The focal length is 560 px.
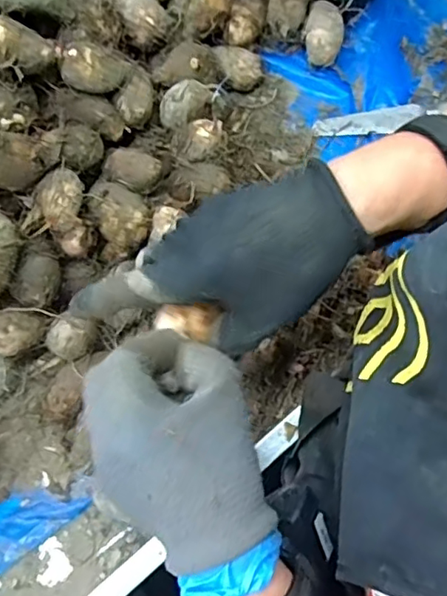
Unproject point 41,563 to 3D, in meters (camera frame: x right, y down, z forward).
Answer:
(-0.152, 0.223, 0.474)

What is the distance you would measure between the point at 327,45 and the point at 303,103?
59mm

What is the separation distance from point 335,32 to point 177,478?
47.1 centimetres

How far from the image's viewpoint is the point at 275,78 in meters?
0.574

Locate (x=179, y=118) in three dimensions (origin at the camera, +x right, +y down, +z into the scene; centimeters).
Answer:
(-3.9, -16.2, 50.2)

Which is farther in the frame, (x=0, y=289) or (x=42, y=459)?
(x=42, y=459)

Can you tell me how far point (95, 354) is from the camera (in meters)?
0.487

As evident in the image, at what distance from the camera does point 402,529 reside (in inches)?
9.03

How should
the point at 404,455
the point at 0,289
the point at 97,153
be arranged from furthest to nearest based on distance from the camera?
the point at 97,153
the point at 0,289
the point at 404,455

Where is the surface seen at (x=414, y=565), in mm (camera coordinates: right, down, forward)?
(75, 105, 221)

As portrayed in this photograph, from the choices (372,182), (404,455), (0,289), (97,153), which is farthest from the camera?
(97,153)

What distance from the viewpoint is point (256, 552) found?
264mm

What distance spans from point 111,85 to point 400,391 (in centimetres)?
34.7

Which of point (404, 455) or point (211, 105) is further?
point (211, 105)

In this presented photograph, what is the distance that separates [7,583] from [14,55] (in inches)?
16.69

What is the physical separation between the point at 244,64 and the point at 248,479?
42.4 cm

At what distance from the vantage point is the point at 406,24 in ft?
1.926

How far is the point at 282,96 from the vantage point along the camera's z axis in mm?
572

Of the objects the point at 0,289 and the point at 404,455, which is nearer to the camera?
the point at 404,455

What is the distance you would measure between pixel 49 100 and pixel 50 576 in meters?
0.398

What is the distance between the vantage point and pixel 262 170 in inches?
21.17

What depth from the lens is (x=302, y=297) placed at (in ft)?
0.950

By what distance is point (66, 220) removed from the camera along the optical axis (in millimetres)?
421
